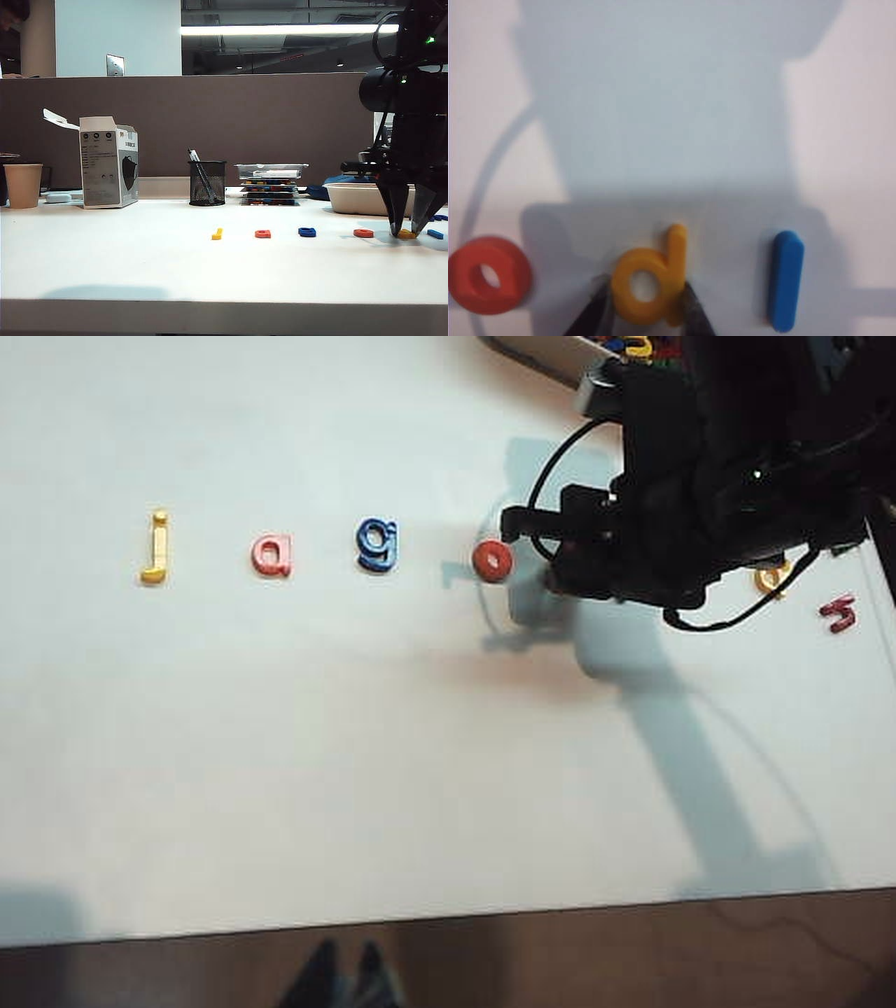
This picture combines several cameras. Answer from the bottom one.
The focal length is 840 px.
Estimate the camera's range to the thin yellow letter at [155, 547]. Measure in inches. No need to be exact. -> The camera is separated from the thin yellow letter at [155, 547] by 17 inches.
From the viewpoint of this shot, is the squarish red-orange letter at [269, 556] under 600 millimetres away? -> Yes.
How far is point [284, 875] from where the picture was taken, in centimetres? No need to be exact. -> Point [284, 875] has a depth from the camera of 41 centimetres.
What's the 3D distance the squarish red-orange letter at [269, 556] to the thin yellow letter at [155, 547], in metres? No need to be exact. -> In the real scene, the squarish red-orange letter at [269, 556] and the thin yellow letter at [155, 547] are separated by 0.06 metres, point to point.
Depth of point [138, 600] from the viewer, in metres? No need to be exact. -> Point [138, 600] sits 0.43 metres from the camera.
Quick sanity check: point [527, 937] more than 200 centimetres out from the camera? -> No.
